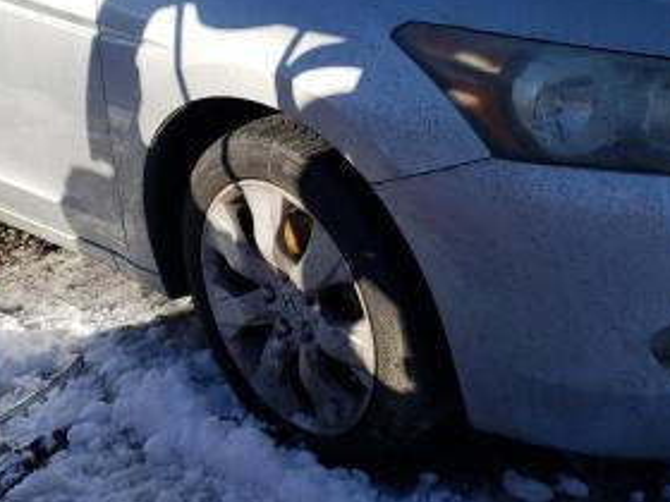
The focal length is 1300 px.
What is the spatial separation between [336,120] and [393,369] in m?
0.48

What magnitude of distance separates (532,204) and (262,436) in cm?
93

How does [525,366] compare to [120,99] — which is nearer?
[525,366]

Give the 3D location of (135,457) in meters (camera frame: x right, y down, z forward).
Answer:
(-0.42, 0.43, 2.82)

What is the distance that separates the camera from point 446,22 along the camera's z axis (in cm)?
222

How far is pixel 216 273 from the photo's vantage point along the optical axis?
2.79 metres

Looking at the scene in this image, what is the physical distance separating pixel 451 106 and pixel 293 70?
0.35 m

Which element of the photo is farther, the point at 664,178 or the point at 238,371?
the point at 238,371

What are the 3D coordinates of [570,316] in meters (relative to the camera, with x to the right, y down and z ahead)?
(0.40, 0.11, 2.18)

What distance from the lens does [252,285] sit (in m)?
2.77

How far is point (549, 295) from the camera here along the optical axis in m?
2.18

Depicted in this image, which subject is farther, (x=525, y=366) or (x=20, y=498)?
(x=20, y=498)

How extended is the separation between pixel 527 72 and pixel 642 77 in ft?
0.62

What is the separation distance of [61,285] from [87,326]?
326 mm

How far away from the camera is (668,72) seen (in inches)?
82.0

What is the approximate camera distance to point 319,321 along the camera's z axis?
258 cm

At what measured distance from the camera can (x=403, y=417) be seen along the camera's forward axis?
97.6 inches

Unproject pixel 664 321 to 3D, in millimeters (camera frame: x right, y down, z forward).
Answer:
(539, 116, 2122)

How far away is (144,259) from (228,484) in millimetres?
570

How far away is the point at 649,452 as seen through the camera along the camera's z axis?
227cm

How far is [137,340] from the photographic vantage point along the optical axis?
3.28 metres
